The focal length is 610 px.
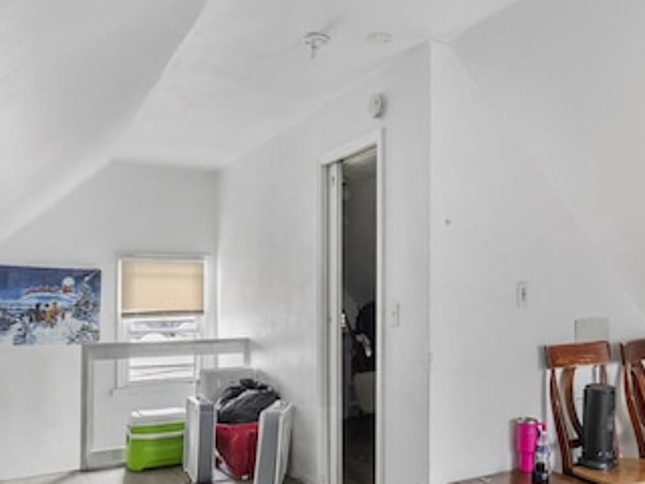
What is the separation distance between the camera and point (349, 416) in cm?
595

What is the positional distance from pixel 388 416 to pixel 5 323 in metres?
3.54

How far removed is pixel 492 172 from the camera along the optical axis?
2.90m

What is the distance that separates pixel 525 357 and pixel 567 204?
84cm

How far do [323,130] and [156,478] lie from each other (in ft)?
8.57

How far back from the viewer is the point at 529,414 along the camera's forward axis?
286 centimetres

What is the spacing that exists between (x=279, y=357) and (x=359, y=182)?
1.85 metres

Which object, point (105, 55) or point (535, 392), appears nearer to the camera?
point (105, 55)

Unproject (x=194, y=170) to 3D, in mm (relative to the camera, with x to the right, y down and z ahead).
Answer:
(-1124, -617, 5819)

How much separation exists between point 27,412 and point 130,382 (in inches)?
30.8

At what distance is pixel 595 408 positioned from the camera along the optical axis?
268 cm

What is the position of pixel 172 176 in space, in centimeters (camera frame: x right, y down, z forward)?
(-131, -55, 577)

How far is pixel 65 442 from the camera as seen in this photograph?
16.8 ft

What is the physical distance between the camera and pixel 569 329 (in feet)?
9.93

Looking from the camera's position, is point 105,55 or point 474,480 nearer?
point 105,55

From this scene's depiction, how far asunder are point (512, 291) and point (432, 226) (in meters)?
0.56

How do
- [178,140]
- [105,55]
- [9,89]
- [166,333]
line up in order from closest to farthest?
[9,89]
[105,55]
[178,140]
[166,333]

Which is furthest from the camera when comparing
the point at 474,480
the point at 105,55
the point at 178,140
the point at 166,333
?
the point at 166,333

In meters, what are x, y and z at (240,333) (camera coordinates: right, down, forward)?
(-0.67, 0.80, 5.22)

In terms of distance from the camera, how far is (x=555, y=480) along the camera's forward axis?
2.60 m

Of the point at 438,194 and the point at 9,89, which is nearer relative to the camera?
the point at 9,89

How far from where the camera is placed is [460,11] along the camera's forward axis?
2.53 metres

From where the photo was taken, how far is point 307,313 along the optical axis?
398 centimetres
